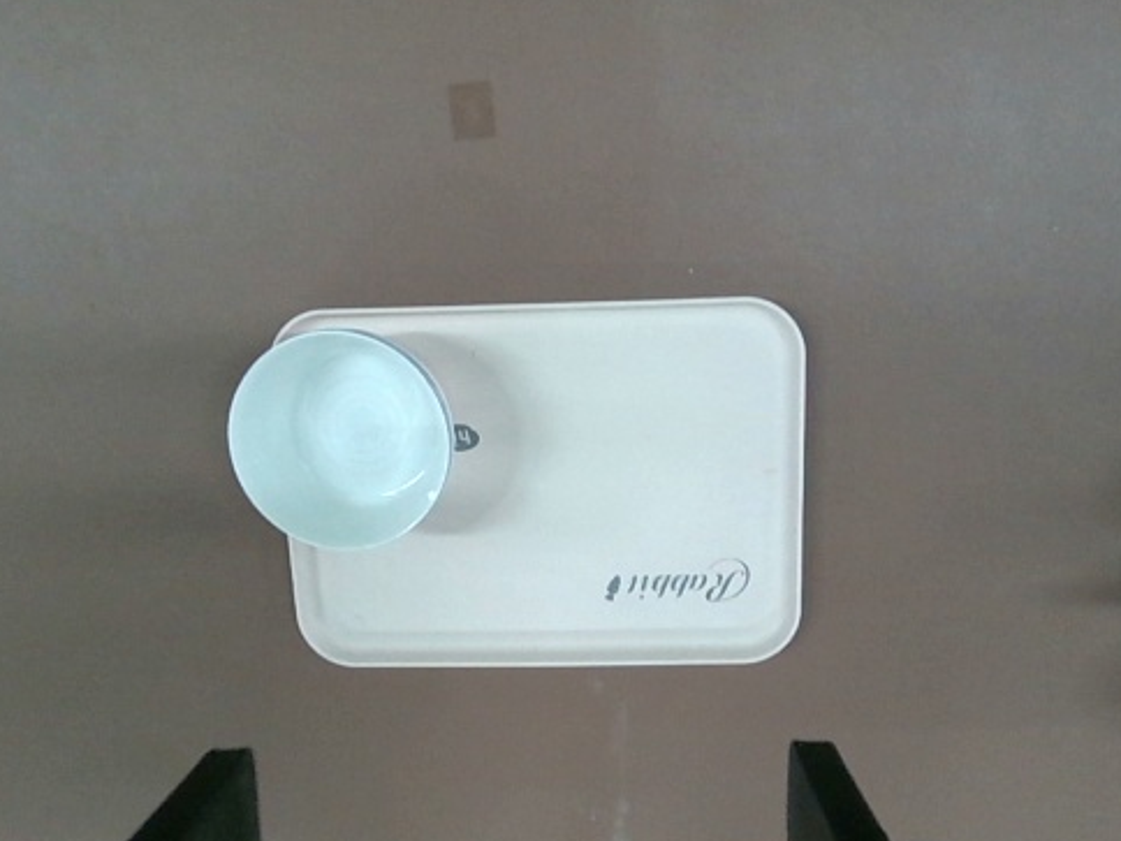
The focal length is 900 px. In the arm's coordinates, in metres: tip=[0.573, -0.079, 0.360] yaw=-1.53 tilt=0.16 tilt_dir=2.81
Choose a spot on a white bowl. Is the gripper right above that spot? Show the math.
White bowl: at (336, 422)
Spot straight below the gripper: (601, 381)
Gap right in the image ≈ -0.153 m
Gap up in the image ≈ -0.019 m
Image right, in the arm's axes = (cos(yaw), sin(yaw)) = (cos(-1.53), sin(-1.53)) = (0.041, -0.999)
Image up, in the arm's axes = (-sin(yaw), cos(yaw)) = (0.999, 0.041)
Move = gap right * image right + gap up * image up = -0.153 * (0.041, -0.999) + (-0.019) * (0.999, 0.041) = (-0.025, 0.152) m
Target = tip + move = (0.573, -0.079) + (-0.025, 0.152) = (0.548, 0.073) m
Length of the move = sqrt((-0.025)^2 + 0.152^2) = 0.154 m
Lined up (within 0.02 m)? 0.154 >= 0.02, so no
